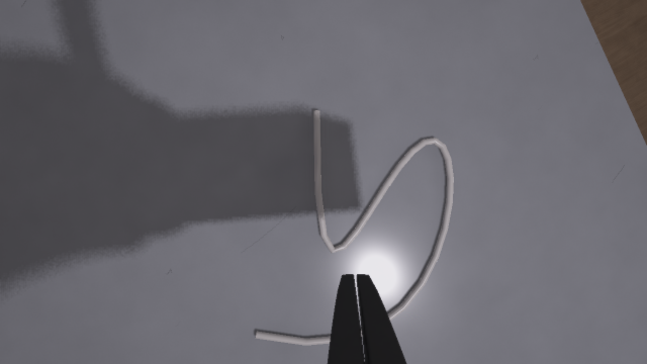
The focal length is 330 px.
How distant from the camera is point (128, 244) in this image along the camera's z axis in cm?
20.6

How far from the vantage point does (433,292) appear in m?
0.23

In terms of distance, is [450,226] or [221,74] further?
[450,226]

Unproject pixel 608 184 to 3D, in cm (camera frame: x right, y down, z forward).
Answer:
(20.7, 0.2, 24.0)

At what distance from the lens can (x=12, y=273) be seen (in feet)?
0.66

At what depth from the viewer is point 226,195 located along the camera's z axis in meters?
0.21

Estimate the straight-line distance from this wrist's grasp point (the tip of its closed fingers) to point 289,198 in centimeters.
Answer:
8.9

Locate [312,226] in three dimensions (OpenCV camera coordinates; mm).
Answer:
(-8, 30, 218)

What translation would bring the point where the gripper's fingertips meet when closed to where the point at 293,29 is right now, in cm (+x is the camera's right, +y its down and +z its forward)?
(-3.2, -13.8, 7.1)

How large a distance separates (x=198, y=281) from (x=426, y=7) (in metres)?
0.23

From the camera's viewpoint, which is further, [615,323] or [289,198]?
[615,323]

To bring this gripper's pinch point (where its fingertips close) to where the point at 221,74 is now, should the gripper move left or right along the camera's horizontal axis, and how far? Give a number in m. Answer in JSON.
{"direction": "left", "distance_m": 0.078}

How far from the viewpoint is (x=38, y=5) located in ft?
0.64

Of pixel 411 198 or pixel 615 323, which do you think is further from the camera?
pixel 615 323

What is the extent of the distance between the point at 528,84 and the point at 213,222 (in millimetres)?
233

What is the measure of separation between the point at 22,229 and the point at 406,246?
0.789 ft

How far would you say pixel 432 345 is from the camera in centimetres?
23.1

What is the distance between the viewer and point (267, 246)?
21.5 cm

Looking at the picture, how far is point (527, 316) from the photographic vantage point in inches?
9.38

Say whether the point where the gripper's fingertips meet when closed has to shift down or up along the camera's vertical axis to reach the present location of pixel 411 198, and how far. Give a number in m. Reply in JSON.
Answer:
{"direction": "up", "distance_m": 0.029}

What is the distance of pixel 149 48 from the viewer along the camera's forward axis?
0.20 meters

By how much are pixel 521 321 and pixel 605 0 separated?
1.31m

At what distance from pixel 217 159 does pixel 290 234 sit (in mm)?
66

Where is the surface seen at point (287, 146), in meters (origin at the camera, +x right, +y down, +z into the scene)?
(-0.023, -0.023, 0.214)

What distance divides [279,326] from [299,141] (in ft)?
0.40
